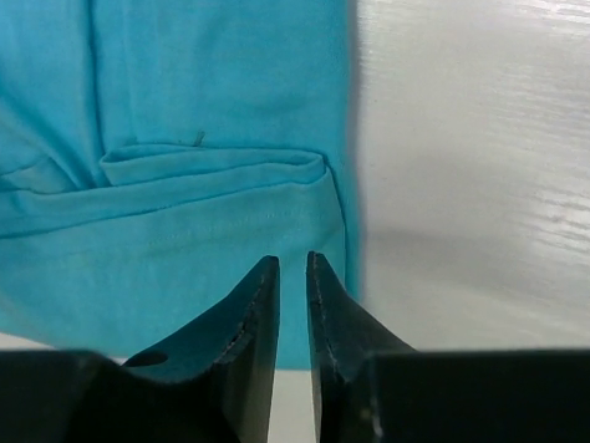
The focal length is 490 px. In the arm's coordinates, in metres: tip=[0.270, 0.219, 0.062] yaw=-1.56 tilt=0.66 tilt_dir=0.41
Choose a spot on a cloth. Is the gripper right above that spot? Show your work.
Cloth: at (128, 65)
Where the gripper would land: (317, 236)
Gap right in the picture ≈ -0.070 m
Gap up in the picture ≈ 0.060 m
Picture right, in the arm's axes = (cos(yaw), sin(yaw)) = (cos(-1.56), sin(-1.56)) = (0.011, -1.000)
Picture up, in the arm's axes = (-sin(yaw), cos(yaw)) = (1.000, 0.011)
Move = gap right × picture right + gap up × picture up = -0.070 × (0.011, -1.000) + 0.060 × (1.000, 0.011) = (0.059, 0.071) m
Goal = tip + move = (0.270, 0.219) + (0.059, 0.071) = (0.329, 0.290) m
Length of the move = √(0.059² + 0.071²) = 0.092 m
Lined up (within 0.02 m)? 0.092 ≥ 0.02, so no
